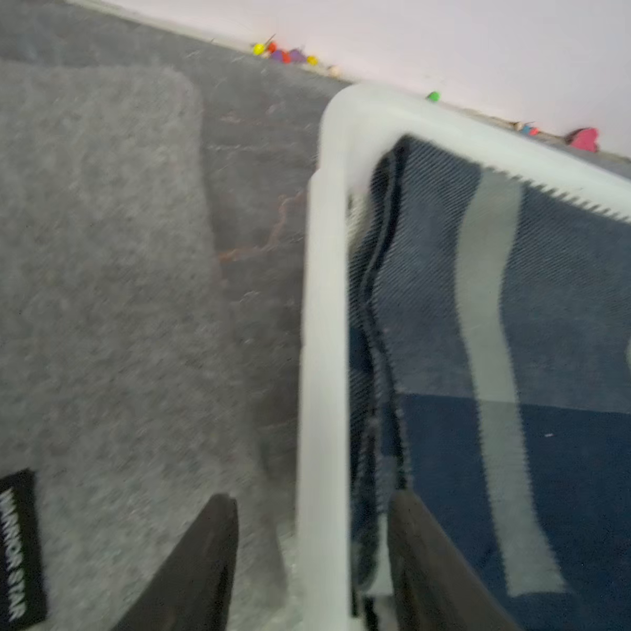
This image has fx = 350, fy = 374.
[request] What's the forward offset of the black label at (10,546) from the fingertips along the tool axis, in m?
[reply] 0.017 meters or so.
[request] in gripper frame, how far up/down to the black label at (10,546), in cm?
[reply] In the tool frame, the vertical correction needed to align with the black label at (10,546) is 4.3 centimeters down.
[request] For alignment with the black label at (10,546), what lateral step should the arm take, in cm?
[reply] Roughly 10.9 centimeters to the left for the black label at (10,546).
